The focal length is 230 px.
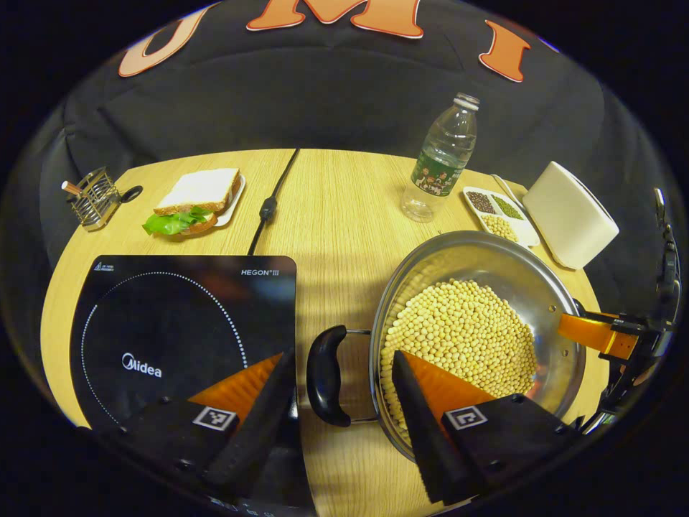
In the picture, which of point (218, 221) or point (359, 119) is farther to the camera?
point (359, 119)

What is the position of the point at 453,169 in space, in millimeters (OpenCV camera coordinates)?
(139, -128, 247)

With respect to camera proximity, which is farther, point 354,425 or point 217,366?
point 354,425

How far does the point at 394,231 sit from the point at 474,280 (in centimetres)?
13.1

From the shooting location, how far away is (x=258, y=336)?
0.154 metres

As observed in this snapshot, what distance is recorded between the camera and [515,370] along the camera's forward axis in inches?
6.90

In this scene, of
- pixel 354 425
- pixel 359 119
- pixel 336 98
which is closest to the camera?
pixel 354 425

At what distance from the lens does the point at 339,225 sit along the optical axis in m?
0.304

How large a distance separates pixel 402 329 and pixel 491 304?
0.124m

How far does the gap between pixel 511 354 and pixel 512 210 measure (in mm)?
343

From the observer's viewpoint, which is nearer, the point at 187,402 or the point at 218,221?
the point at 187,402

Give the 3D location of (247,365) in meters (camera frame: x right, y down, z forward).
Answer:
(-0.070, 0.087, 0.138)

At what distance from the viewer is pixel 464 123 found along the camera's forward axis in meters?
0.201

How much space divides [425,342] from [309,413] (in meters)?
0.128

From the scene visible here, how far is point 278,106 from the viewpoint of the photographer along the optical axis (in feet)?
1.145

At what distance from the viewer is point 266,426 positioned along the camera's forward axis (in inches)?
2.61

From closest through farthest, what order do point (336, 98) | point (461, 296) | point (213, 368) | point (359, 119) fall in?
1. point (213, 368)
2. point (461, 296)
3. point (336, 98)
4. point (359, 119)

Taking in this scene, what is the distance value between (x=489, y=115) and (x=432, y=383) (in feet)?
2.183

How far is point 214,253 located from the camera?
0.252 meters

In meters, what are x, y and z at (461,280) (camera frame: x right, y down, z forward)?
(0.133, 0.028, 0.234)

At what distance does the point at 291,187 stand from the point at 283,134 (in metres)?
0.193

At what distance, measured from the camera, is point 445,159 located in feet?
0.788

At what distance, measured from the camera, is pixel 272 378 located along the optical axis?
0.107m
